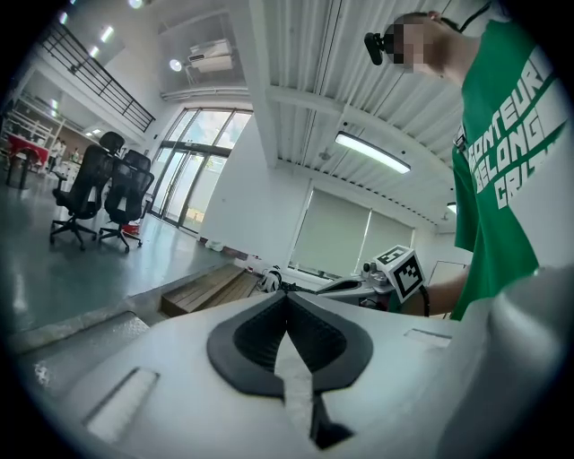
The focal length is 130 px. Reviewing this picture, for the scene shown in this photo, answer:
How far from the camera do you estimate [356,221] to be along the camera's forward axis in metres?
3.390

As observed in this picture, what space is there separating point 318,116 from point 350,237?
2831mm

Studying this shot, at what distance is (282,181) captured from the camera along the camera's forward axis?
3.272m

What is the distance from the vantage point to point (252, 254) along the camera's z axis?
3.139 metres

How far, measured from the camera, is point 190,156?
11.983ft

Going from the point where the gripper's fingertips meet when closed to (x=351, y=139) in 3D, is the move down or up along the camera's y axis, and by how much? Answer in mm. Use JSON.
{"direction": "up", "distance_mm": 1165}

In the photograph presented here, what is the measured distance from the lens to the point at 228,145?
3640 millimetres

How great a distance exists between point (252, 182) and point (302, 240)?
1.927 m

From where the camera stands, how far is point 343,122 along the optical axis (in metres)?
1.551

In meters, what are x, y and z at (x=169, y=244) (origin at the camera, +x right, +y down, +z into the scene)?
(-2.124, 0.320, 2.018)

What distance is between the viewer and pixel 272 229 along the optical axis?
3.197 metres

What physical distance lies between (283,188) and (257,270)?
202.8 cm

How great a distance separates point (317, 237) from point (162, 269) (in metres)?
3.063

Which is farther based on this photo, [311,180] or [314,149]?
[311,180]

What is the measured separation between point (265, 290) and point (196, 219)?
2.819 m

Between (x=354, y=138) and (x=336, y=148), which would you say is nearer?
(x=354, y=138)

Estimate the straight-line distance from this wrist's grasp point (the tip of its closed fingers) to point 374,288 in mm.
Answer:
163

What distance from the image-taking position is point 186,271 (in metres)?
1.450

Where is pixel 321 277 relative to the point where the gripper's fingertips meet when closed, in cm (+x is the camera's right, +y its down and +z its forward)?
(87.4, 122.5, 312.9)

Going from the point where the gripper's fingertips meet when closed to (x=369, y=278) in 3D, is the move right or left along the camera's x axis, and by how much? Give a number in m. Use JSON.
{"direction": "right", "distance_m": 0.144}

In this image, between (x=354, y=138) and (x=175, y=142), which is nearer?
(x=354, y=138)

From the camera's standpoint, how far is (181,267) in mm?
1471

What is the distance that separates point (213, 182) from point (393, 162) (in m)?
4.176

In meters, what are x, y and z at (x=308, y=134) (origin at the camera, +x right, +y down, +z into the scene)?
(0.385, -1.593, 2.043)

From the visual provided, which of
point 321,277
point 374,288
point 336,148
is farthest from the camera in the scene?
point 321,277

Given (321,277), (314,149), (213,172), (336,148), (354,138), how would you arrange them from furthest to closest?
(213,172) → (321,277) → (314,149) → (336,148) → (354,138)

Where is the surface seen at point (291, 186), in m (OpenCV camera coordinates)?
(0.112, -0.988, 3.267)
